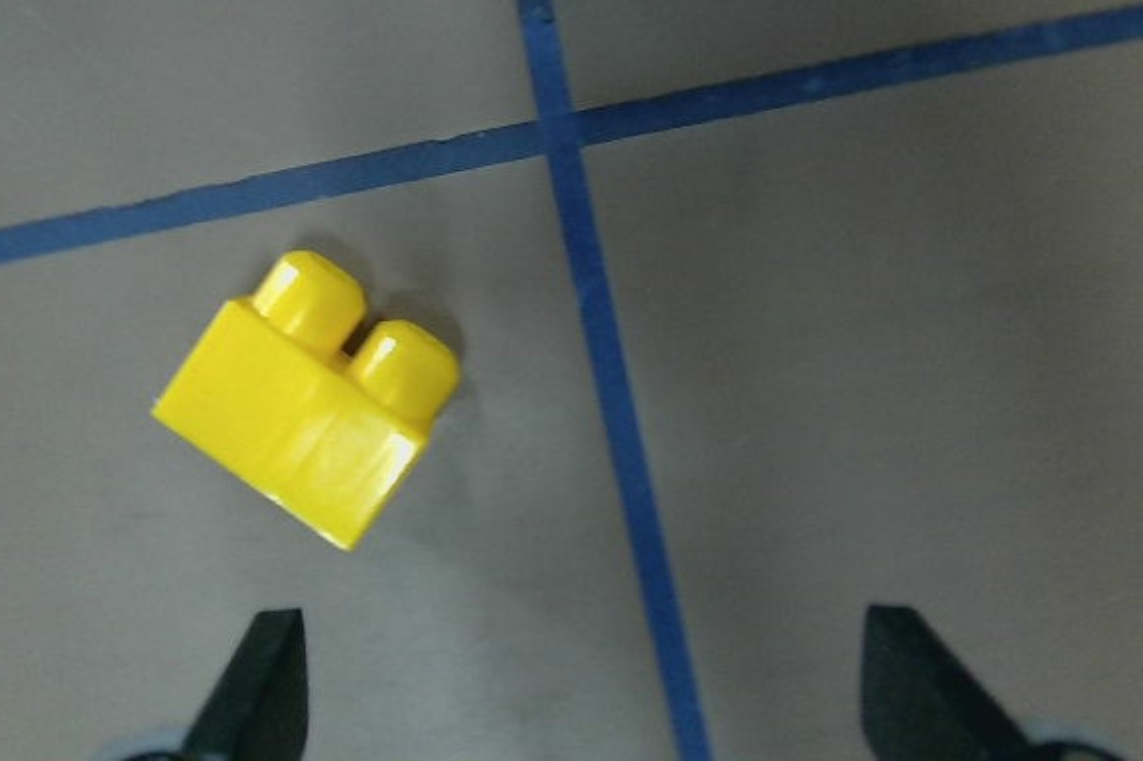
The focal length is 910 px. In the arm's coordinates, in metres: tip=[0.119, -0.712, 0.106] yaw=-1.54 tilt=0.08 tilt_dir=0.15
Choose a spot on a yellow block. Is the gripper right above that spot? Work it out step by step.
Yellow block: at (312, 424)
Where the gripper would land: (567, 477)
Error right in the picture ≈ -0.065 m
Error up in the picture ≈ 0.022 m
Picture right, in the arm's axes = (cos(yaw), sin(yaw)) = (cos(-1.54), sin(-1.54)) = (0.031, -1.000)
Picture up, in the arm's axes = (-sin(yaw), cos(yaw)) = (1.000, 0.031)
Move = error right × picture right + error up × picture up = -0.065 × (0.031, -1.000) + 0.022 × (1.000, 0.031) = (0.020, 0.066) m
New position = tip + move = (0.119, -0.712) + (0.020, 0.066) = (0.139, -0.646) m
Distance to move = √(0.020² + 0.066²) = 0.069 m
Lined up (within 0.02 m)? 0.069 ≥ 0.02, so no
